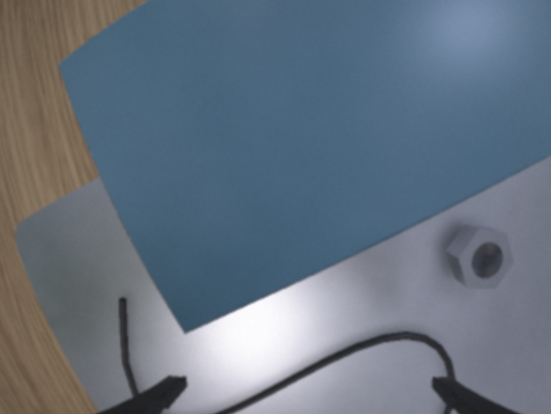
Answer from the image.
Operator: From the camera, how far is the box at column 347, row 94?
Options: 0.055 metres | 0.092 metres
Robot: 0.055 metres
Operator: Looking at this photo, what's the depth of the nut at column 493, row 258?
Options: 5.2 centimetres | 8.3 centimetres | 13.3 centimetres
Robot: 13.3 centimetres
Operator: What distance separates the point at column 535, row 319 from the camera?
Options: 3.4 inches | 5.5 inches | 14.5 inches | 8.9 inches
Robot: 5.5 inches
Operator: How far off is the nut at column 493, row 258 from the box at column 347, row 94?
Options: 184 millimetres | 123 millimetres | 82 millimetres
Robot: 123 millimetres
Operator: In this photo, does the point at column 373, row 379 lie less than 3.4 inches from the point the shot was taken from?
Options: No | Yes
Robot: No
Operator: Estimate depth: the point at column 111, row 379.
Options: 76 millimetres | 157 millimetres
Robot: 157 millimetres
